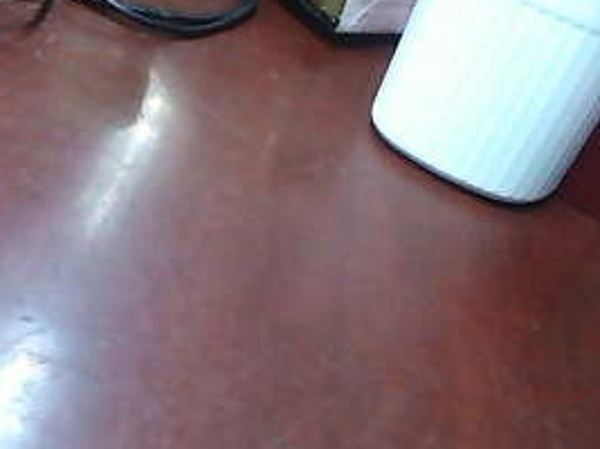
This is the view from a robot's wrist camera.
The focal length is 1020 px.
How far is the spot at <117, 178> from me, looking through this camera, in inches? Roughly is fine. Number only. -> 14
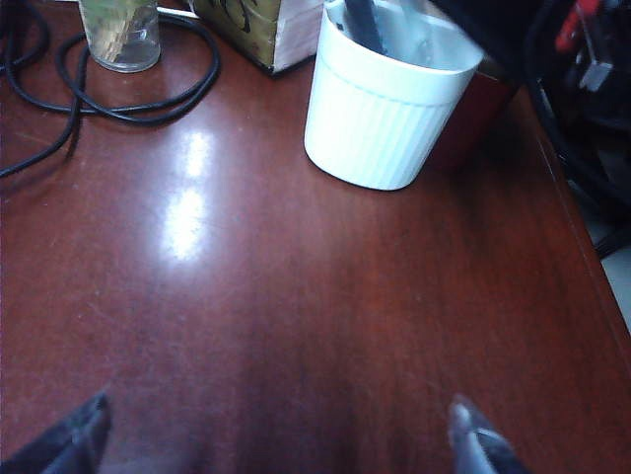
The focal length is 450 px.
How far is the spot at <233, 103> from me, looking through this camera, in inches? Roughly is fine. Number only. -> 13
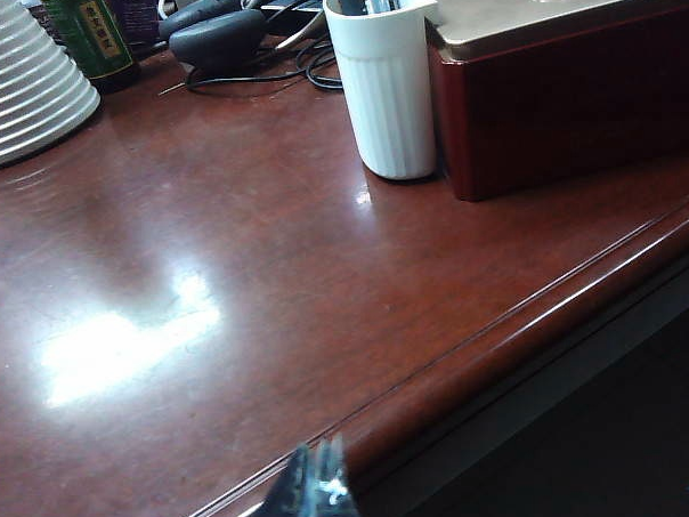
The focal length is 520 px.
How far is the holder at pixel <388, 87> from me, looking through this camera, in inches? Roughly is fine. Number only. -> 11
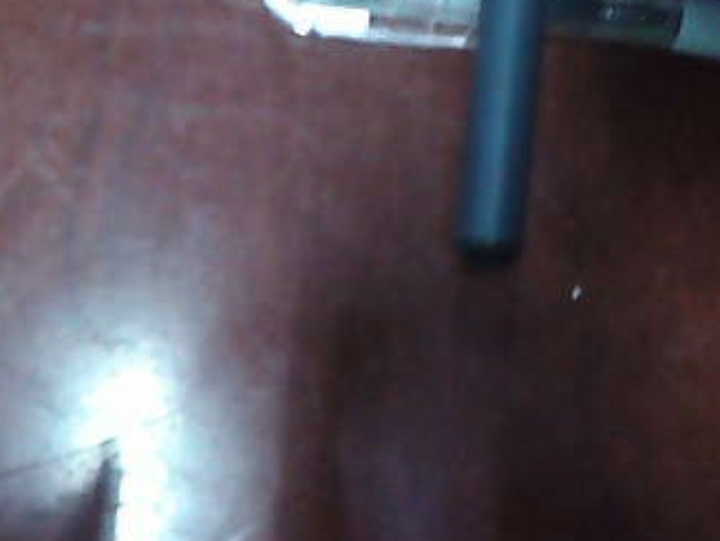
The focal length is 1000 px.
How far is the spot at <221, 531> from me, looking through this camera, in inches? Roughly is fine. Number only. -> 7
